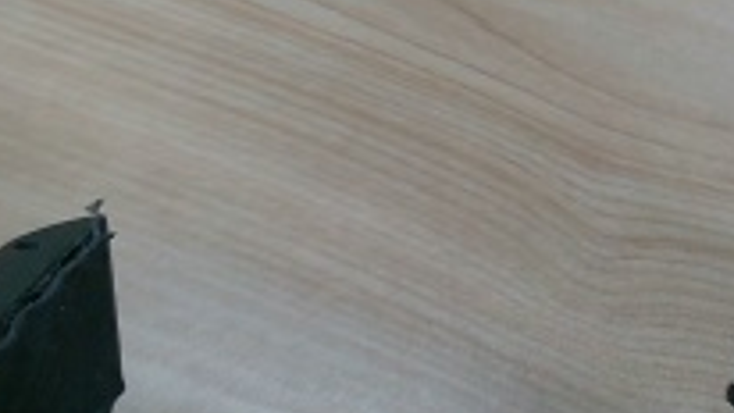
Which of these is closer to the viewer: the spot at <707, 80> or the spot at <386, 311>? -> The spot at <386, 311>.
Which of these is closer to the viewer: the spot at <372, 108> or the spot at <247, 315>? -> The spot at <247, 315>.
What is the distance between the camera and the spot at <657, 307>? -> 5.5 inches.
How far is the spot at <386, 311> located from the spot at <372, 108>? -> 1.7 inches.
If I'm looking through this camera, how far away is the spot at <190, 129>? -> 6.0 inches.
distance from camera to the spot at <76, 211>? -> 5.6 inches.
